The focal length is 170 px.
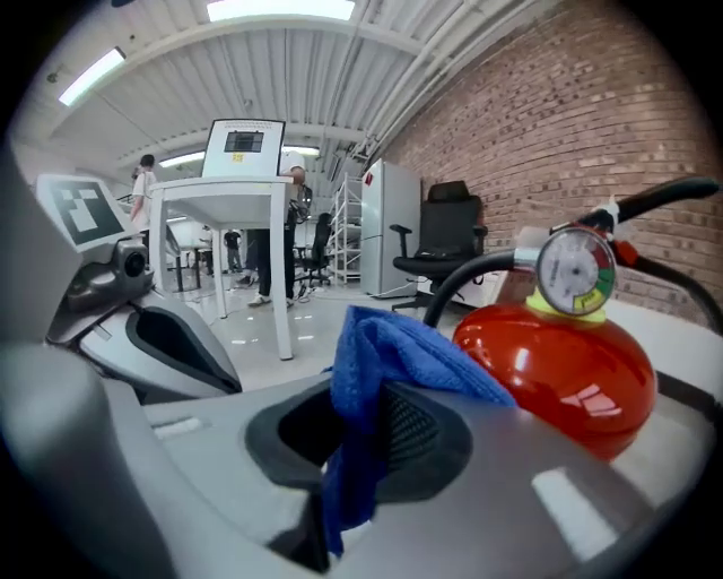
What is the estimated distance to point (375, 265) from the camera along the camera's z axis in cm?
181.3

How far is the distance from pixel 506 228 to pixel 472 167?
65.0 cm

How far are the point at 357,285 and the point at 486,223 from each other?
2037 mm

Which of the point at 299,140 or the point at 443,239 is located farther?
the point at 299,140

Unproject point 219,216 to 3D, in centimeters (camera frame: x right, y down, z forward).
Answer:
(-84.8, -43.4, 78.7)

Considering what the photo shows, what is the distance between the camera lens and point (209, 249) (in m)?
3.578

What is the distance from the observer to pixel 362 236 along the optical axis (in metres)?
2.114

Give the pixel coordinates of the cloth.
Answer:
(379,372)

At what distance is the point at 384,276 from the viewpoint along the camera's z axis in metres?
1.793

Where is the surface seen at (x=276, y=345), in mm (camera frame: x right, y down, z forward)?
(-458, 293, 821)

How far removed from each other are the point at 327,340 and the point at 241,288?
2189 millimetres

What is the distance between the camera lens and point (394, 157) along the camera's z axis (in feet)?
7.654

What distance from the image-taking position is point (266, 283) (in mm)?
1474

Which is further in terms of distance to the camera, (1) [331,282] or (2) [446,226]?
(1) [331,282]

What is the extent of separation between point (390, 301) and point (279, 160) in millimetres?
1528

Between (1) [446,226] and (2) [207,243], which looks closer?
(1) [446,226]

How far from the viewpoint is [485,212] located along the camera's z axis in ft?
3.710

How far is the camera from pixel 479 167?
1.084 m
